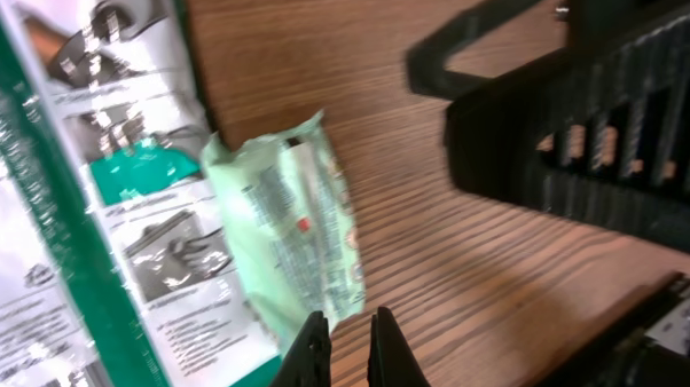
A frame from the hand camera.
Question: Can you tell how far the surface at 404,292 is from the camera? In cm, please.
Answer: 24.6 cm

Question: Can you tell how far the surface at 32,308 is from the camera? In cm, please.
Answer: 14.8 cm

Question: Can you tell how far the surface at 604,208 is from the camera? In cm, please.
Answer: 6.5 cm

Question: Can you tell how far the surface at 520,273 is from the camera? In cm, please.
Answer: 29.6 cm

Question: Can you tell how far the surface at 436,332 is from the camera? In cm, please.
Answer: 26.4 cm

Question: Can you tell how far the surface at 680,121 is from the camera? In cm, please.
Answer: 6.1 cm

